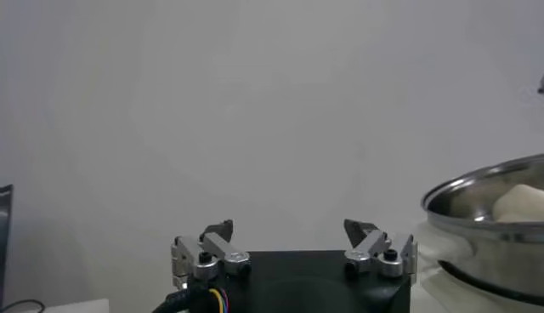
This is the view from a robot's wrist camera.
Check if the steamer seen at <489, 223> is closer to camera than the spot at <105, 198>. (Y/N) Y.
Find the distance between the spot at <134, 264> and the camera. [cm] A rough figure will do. ~66 centimeters.
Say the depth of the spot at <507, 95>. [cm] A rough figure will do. ~63 centimeters.
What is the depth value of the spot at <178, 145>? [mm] ~655 millimeters.
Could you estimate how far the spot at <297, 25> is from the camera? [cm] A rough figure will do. ~64 centimeters.
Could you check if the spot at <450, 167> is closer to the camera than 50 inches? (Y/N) Y.
